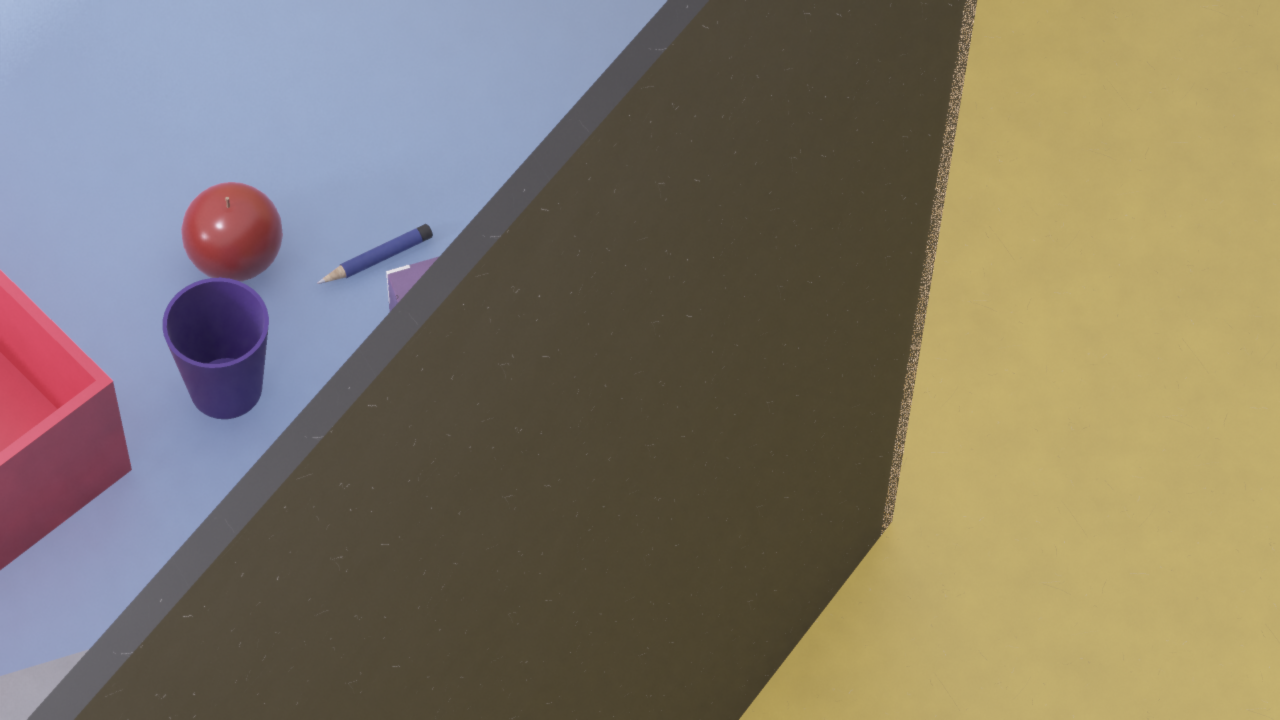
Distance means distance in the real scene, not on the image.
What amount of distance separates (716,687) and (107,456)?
2.565ft

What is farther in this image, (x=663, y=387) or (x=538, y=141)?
(x=538, y=141)

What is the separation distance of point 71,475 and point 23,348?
0.351 ft

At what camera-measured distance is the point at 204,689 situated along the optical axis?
6.554 feet

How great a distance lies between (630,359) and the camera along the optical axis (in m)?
2.348

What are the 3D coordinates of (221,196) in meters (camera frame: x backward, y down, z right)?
(-2.504, -0.116, -0.296)

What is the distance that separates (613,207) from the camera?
2.160 meters

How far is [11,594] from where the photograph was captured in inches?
94.86

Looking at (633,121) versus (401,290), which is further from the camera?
(401,290)

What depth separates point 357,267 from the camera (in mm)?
2541

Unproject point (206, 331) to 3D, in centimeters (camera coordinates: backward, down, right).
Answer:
(-247.8, -2.0, -30.3)

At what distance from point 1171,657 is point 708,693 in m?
0.466

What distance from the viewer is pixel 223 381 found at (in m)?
2.425

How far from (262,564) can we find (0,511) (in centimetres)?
44.8

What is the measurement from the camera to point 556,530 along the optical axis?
2.408 m

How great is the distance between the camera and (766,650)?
3.126m

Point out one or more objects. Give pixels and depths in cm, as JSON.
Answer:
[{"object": "cup", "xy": [219, 344], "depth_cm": 249.3}]

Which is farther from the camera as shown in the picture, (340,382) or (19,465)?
(19,465)
